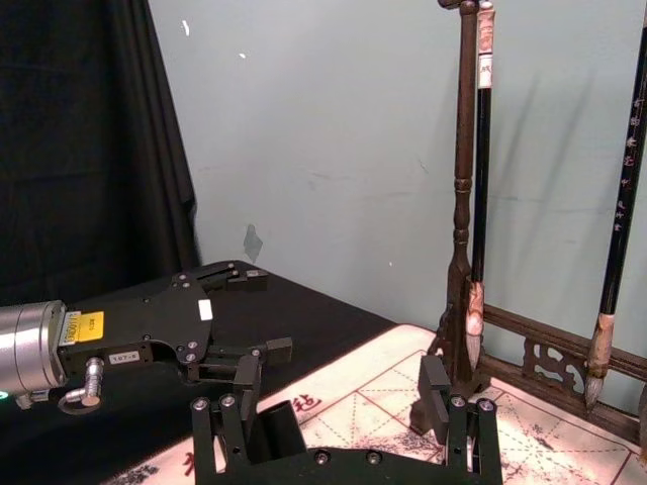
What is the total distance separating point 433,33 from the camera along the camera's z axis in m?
0.416

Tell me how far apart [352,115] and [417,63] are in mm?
112

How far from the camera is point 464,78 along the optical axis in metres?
0.290

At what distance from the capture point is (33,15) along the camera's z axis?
722mm

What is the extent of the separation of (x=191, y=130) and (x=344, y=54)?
0.461 meters

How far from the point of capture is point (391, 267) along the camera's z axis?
529 millimetres

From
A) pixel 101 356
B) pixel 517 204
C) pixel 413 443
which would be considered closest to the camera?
pixel 101 356

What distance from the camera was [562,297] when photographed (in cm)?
38.1

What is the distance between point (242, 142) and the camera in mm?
722

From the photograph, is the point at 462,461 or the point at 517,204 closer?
the point at 462,461

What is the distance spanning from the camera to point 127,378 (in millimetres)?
411

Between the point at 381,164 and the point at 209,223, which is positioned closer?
the point at 381,164

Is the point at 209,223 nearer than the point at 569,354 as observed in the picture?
No

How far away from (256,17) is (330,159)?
0.258m

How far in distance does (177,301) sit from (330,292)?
36.4 centimetres

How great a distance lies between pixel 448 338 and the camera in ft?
1.113

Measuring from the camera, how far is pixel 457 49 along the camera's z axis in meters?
0.403

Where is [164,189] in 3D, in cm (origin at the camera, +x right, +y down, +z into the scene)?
(-34.8, -11.8, 86.1)

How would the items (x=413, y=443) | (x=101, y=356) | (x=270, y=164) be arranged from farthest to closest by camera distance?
(x=270, y=164), (x=413, y=443), (x=101, y=356)

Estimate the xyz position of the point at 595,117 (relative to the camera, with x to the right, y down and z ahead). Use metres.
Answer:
(0.229, -0.106, 0.331)

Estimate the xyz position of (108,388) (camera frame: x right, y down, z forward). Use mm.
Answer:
(-218, 147, 399)

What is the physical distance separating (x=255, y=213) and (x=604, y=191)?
552 millimetres

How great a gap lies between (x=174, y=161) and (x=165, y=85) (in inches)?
6.21
